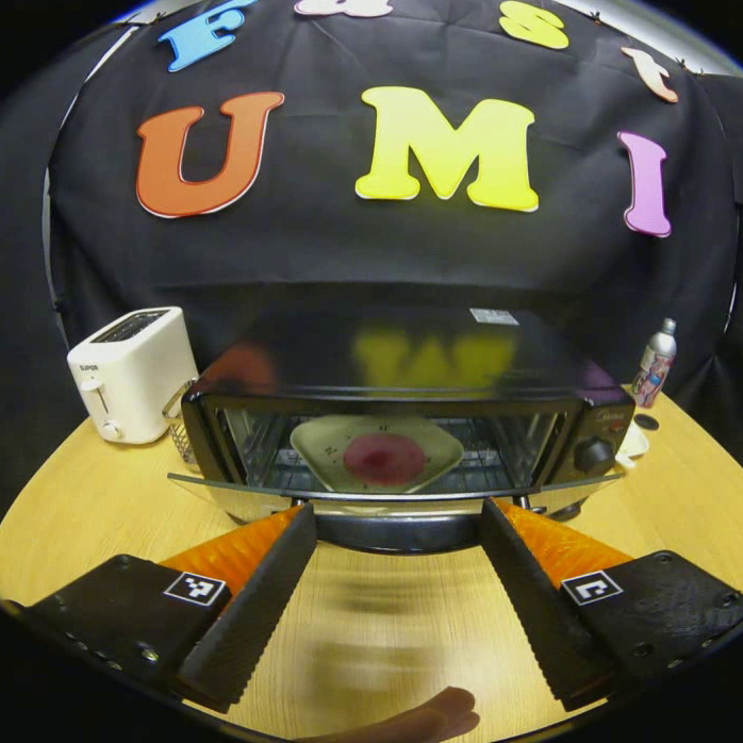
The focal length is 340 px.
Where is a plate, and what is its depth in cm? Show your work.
Position in the image: (323, 438)
Opposite edges: (298, 453), (461, 456)
Size in pixels = √((461 - 298)² + (456 - 453)²) = 163 px
True size ≈ 16.1 cm
Depth = focal length · true size / size in pixels = 340 · 16.1 / 163 = 33.6 cm
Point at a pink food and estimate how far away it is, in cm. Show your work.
Position in the image: (384, 457)
Opposite edges: (344, 459), (425, 459)
Size in pixels = 425 - 344 = 81 px
True size ≈ 7.8 cm
Depth = focal length · true size / size in pixels = 340 · 7.8 / 81 = 32.7 cm
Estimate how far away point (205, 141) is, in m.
0.412
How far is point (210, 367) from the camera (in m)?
0.225
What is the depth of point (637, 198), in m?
0.542
